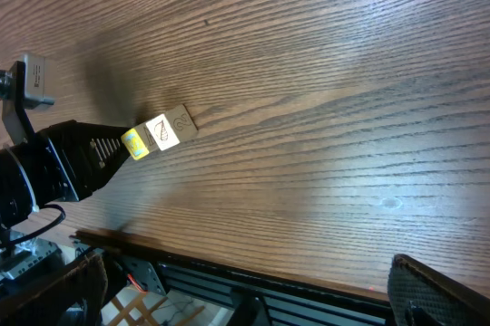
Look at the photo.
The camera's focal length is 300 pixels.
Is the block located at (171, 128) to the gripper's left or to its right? Left.
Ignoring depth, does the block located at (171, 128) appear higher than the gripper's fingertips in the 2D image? Yes.
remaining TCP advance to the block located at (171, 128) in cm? 18.4 centimeters.
